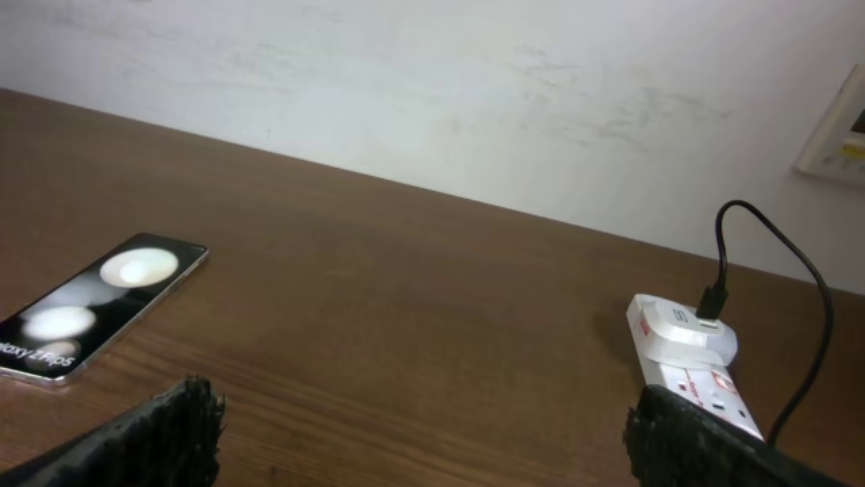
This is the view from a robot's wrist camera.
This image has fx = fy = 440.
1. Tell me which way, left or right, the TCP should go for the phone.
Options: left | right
left
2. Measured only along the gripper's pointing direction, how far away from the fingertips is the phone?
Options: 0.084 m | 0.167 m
0.167 m
